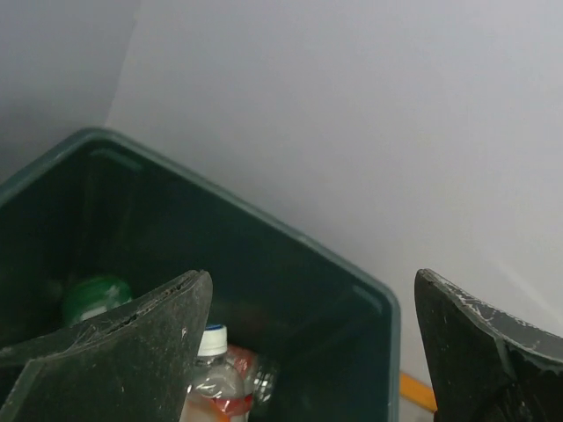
<question>How far ahead along the tool axis is the bottle seen at (215, 399) from the TCP? I need it in centimeters. Digits only.</question>
<answer>2.7</answer>
<question>My fingers vs the bottle seen at (215, 399): how far apart, left to right? I need it in centimeters. Digits only. Count left as positive.</question>
<answer>10.3</answer>
